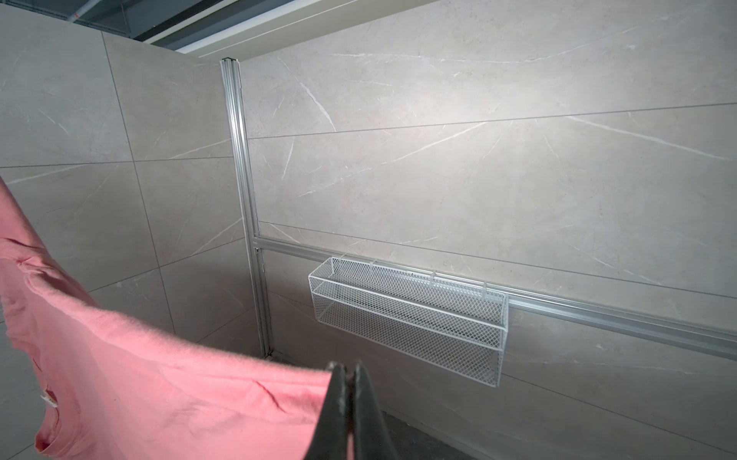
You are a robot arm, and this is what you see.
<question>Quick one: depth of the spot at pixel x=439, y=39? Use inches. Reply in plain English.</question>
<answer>The spot at pixel x=439, y=39 has a depth from the camera of 19.1 in.</answer>
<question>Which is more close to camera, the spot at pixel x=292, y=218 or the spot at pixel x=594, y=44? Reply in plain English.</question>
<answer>Comparing how far the spot at pixel x=292, y=218 and the spot at pixel x=594, y=44 are from the camera, the nearer is the spot at pixel x=594, y=44.</answer>
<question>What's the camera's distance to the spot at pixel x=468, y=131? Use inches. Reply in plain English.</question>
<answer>The camera is separated from the spot at pixel x=468, y=131 by 19.5 in.</answer>
